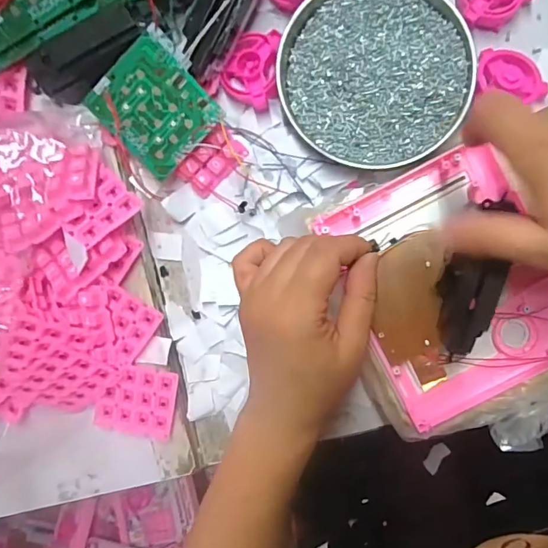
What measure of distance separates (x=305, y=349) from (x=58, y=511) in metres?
0.949

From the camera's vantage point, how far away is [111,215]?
13.92 inches

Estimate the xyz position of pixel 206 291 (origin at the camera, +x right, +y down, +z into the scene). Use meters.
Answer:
(-0.047, 0.016, 0.368)

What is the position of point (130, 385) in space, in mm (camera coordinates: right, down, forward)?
(-103, 86, 361)

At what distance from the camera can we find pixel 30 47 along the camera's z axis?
1.223 ft

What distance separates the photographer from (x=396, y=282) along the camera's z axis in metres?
0.302

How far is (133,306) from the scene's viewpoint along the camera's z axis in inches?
14.04

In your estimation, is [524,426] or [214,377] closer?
[524,426]

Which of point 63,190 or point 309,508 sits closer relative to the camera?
point 63,190

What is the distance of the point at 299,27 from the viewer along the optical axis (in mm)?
347

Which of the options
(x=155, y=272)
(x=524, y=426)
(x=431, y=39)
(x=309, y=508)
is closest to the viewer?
(x=524, y=426)

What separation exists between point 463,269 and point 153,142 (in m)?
0.236

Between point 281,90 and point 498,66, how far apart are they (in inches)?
6.23

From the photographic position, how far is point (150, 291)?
0.372 m

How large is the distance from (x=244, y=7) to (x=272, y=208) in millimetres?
138

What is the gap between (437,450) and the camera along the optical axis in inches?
15.92

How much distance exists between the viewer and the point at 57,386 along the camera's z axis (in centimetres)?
35.6

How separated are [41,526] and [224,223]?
934mm

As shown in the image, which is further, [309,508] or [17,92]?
[309,508]

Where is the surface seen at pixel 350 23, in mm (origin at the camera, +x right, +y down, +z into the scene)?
(60, -180, 346)

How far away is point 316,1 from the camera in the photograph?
34.6 cm

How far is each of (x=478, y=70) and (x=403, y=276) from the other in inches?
6.21

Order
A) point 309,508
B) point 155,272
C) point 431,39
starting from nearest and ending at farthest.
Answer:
point 431,39
point 155,272
point 309,508
